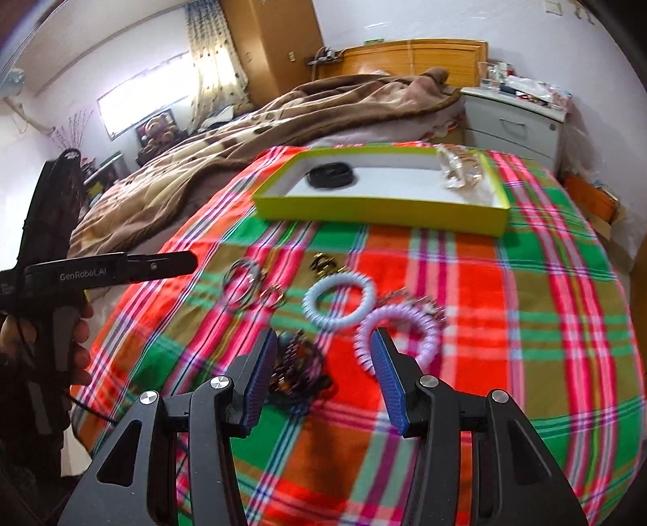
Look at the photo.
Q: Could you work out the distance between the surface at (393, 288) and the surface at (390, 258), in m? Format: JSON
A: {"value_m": 0.034}
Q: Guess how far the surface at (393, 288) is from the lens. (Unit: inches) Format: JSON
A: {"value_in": 7.3}
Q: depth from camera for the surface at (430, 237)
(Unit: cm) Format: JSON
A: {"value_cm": 21.8}
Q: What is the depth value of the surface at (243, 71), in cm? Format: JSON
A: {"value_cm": 181.1}
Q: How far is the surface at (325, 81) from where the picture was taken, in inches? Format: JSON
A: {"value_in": 46.0}
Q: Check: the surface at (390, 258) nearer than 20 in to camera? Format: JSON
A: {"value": true}
